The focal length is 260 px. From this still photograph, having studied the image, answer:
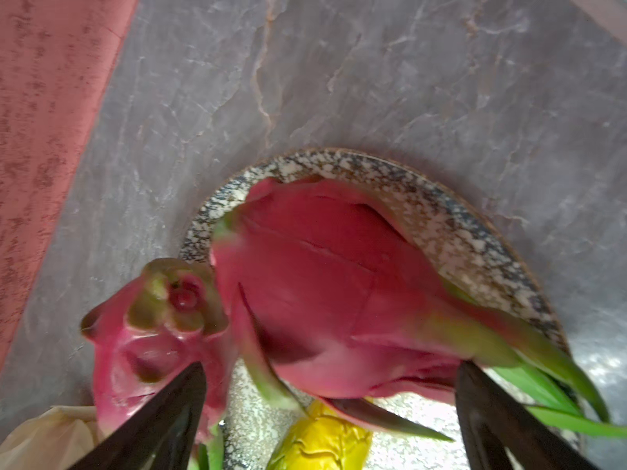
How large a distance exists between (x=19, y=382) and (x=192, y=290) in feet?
1.979

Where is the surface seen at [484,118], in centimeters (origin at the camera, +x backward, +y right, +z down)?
(-13.1, 8.9, -5.6)

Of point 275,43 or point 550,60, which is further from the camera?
point 275,43

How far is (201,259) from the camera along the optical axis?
0.222 meters

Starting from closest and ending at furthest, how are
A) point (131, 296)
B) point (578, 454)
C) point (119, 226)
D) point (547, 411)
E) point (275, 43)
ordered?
point (578, 454) → point (547, 411) → point (131, 296) → point (275, 43) → point (119, 226)

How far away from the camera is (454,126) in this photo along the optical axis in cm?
13.8

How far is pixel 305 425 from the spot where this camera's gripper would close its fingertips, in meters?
0.080

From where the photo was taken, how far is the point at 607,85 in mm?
109

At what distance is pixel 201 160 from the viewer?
228 millimetres

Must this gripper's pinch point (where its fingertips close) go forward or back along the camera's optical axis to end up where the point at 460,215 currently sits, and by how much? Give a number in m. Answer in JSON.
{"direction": "forward", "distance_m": 0.027}

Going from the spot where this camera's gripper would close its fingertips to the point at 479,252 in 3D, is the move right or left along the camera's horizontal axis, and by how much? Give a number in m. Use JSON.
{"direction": "right", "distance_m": 0.076}

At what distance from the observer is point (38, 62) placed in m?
0.256

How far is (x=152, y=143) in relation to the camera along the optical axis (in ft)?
0.835

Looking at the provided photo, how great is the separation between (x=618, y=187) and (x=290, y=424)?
0.797 feet

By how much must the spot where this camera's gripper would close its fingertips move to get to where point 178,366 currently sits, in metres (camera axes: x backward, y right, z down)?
(-0.054, -0.079, 0.018)

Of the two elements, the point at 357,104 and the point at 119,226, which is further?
the point at 119,226

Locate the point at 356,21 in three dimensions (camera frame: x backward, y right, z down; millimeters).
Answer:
(-154, 26, -119)

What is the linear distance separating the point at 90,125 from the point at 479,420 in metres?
0.403

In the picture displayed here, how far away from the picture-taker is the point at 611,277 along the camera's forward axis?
11.6 cm

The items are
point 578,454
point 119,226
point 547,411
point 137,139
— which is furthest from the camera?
point 119,226

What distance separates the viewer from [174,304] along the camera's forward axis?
15.6 cm

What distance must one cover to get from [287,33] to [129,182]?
0.213m

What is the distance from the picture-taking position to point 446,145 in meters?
0.140

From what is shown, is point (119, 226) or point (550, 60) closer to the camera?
point (550, 60)

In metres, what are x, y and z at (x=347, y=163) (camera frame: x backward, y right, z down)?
(-0.146, 0.019, -0.038)

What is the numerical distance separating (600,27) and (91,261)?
1.541 ft

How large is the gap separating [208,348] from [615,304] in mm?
212
